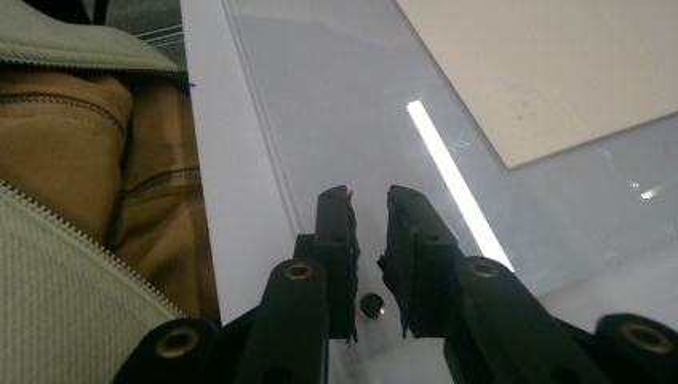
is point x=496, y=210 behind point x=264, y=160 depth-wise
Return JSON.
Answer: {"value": false}
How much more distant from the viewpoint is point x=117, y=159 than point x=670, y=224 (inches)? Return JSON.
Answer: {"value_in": 1.3}
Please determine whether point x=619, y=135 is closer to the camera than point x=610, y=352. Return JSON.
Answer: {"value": false}
